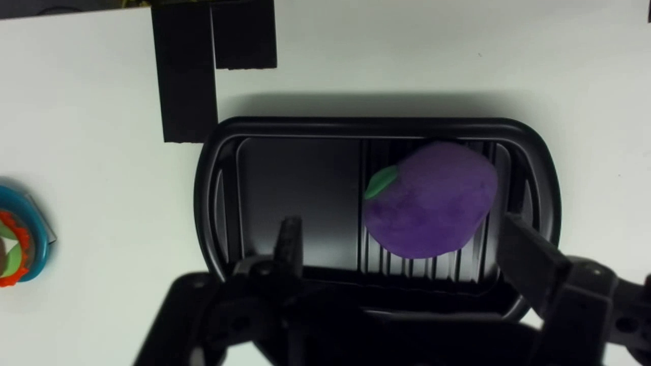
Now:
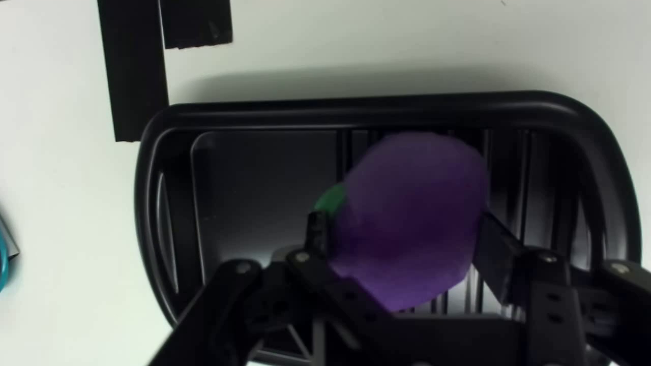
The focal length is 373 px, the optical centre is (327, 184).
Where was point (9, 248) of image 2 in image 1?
[48, 235]
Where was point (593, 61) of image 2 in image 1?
[534, 97]
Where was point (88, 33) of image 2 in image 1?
[142, 51]
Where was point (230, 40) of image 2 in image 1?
[274, 66]
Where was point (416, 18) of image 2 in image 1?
[420, 60]
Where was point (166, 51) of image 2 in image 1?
[216, 70]
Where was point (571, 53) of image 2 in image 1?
[521, 91]
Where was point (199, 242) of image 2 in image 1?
[239, 225]
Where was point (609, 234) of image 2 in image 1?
[543, 210]
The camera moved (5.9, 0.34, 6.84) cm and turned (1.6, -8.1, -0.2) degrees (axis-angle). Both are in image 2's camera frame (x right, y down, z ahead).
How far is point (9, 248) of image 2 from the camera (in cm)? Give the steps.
Same point in image 1: (48, 235)
Lens distortion: small
With the camera's turn undone = (48, 235) rotated by (-1.6, 8.1, 0.2) degrees = (122, 240)
Parallax in x = 122 - 9 = 113 px
Pixels from centre = 122 - 327 = -205 px
Depth = (focal length * move right - pixels from centre * move ahead) / parallax = (373 * 5.9 - (-205) * 6.84) / 113 = (2200.7 - (-1402.2)) / 113 = 3602.9 / 113 = 31.9 cm
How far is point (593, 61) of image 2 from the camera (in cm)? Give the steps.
Same point in image 1: (534, 97)
Lens distortion: small
With the camera's turn undone = (534, 97) rotated by (-1.6, 8.1, 0.2) degrees = (608, 101)
Parallax in y = 101 - 61 = 40 px
Pixels from centre = 101 - 184 = -83 px
Depth = (focal length * move down - pixels from centre * move ahead) / parallax = (373 * 0.34 - (-83) * 6.84) / 40 = (126.82 - (-567.72)) / 40 = 694.54 / 40 = 17.4 cm
